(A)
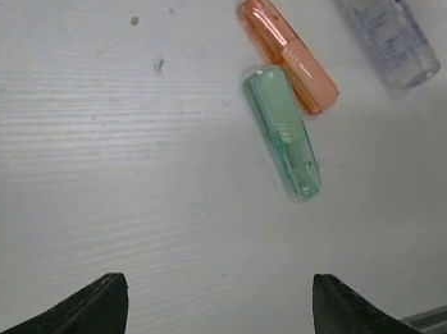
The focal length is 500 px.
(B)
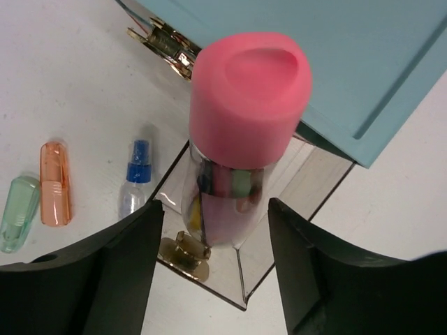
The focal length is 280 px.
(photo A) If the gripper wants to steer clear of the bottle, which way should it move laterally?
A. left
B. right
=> A. left
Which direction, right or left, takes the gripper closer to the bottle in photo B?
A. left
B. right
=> A. left
